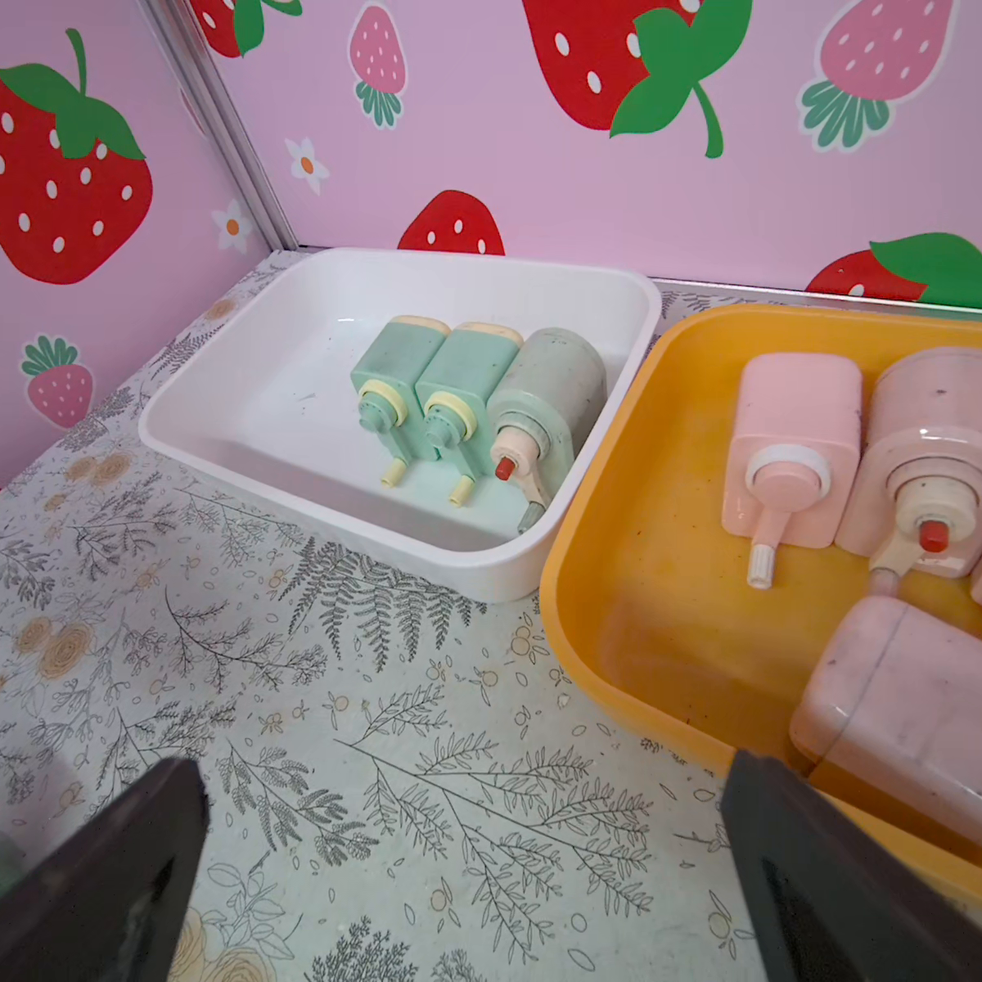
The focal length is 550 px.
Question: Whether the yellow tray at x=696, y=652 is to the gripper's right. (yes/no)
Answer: Yes

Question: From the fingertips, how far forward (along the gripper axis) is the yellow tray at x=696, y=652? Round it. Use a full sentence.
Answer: Moving straight along its axis, the tool tip reaches the level of the yellow tray at x=696, y=652 after 16 centimeters.

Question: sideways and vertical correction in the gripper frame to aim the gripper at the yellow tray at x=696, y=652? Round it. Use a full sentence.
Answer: The sideways and vertical offset from the gripper's axis to the yellow tray at x=696, y=652 is 12 centimeters to the right and 11 centimeters down.

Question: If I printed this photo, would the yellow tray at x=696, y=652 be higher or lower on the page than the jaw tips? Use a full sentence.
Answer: In the photo, the yellow tray at x=696, y=652 appears higher than the jaw tips.

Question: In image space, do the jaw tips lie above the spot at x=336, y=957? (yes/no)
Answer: Yes.

